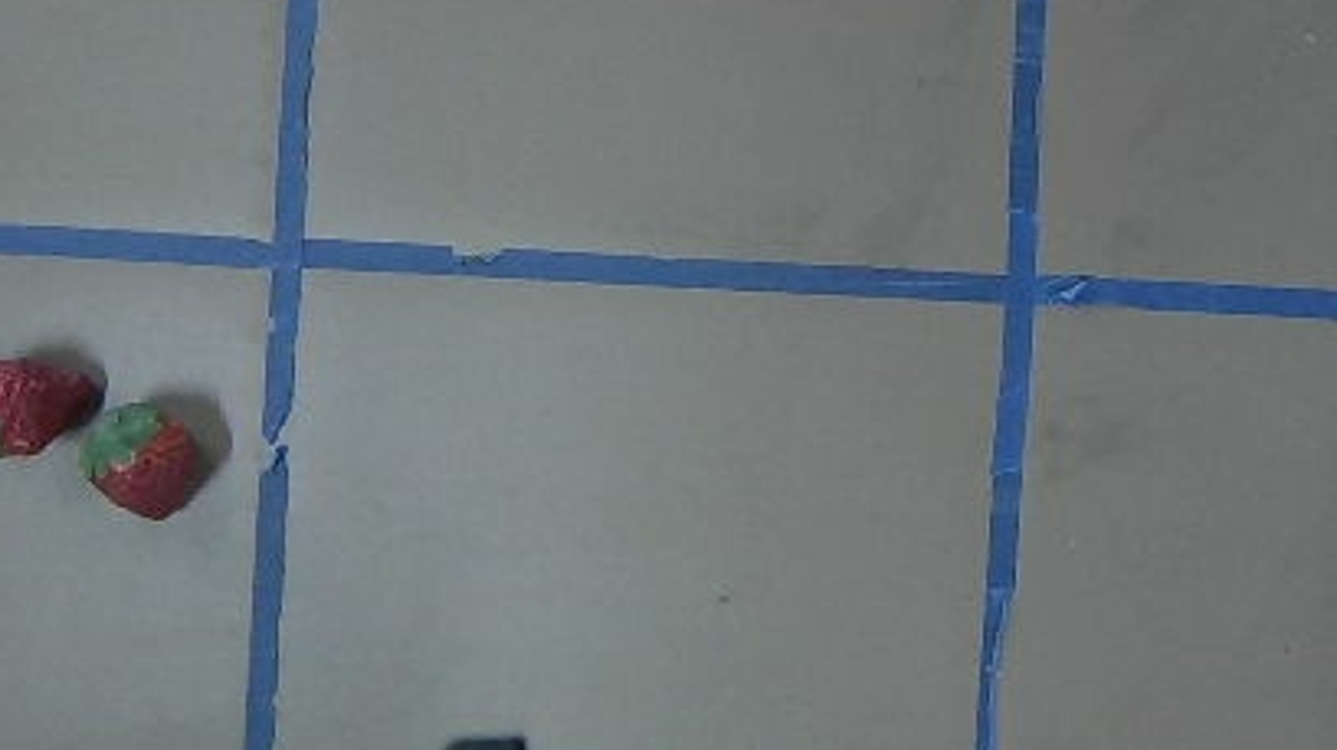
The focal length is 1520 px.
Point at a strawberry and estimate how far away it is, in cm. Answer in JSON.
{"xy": [24, 407], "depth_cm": 48.2}
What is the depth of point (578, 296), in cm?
50.6
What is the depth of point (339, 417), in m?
0.503
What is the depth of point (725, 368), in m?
0.507
